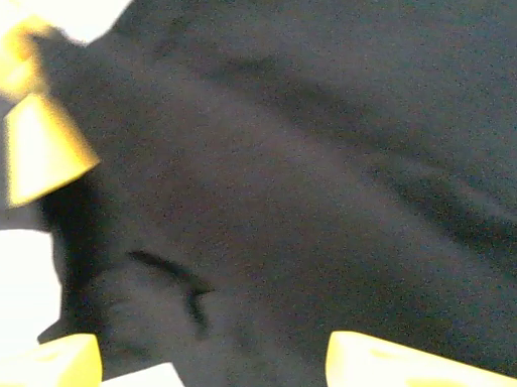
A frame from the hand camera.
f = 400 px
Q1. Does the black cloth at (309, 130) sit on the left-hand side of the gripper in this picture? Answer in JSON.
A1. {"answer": false}

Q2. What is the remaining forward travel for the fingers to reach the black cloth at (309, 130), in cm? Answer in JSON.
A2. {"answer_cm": 19.1}

